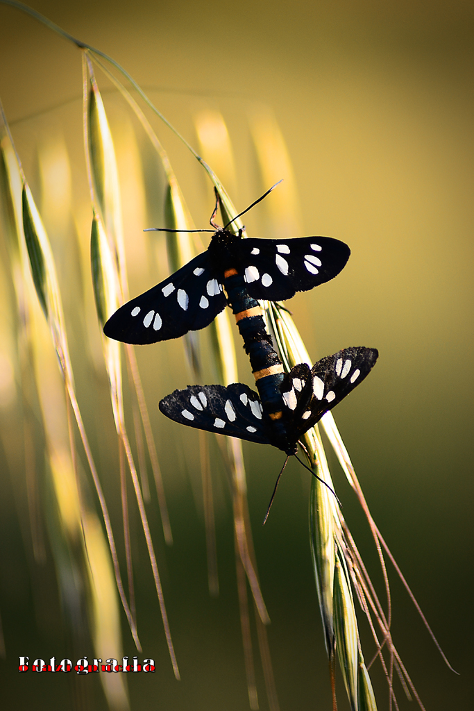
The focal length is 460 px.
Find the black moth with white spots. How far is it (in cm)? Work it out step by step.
Location: (208, 282)
Endpoints: (104, 327), (343, 241)
Apparent size = √((343 − 104)² + (327 − 241)²) = 254 px
True size ≈ 3.4 cm
Distance from the camera = focal length × true size ÷ apparent size = 460 × 3.4 ÷ 254 = 6.2 cm
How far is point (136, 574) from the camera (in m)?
0.086
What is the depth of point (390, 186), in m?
0.090
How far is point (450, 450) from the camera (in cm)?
8.8
